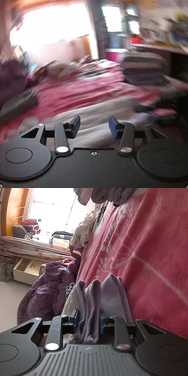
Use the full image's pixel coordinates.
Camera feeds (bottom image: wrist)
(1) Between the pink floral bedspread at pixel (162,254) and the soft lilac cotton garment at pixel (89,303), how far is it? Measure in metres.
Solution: Close to 0.091 m.
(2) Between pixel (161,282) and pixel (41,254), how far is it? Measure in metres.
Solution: Close to 2.374 m.
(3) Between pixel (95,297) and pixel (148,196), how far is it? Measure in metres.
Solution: Close to 0.162 m.
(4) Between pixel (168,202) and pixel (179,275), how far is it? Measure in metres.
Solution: Close to 0.084 m.
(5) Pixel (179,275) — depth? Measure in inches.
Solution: I'd estimate 3.1 in.
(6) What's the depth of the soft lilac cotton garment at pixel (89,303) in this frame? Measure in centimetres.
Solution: Somewhere near 13.0 cm.
